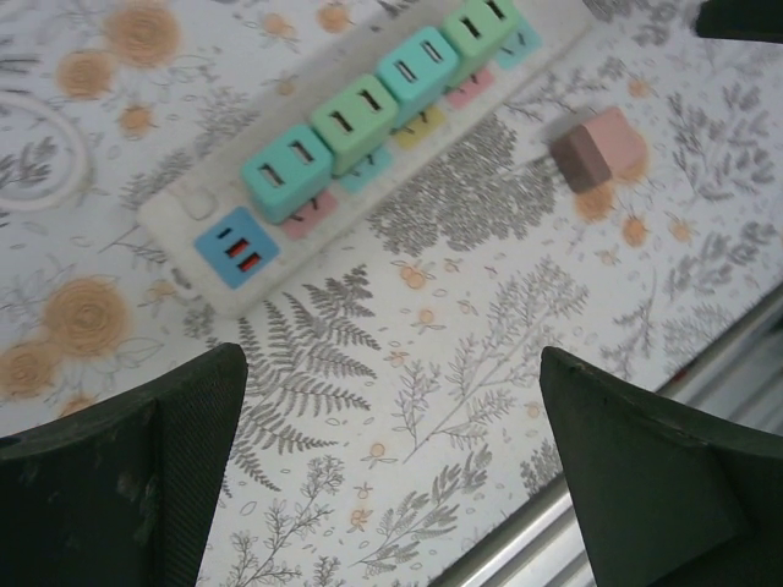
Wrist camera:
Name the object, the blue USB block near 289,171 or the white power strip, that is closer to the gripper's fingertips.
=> the blue USB block
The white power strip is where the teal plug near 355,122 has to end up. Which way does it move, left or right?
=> left
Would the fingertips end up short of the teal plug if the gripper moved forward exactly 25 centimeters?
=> no
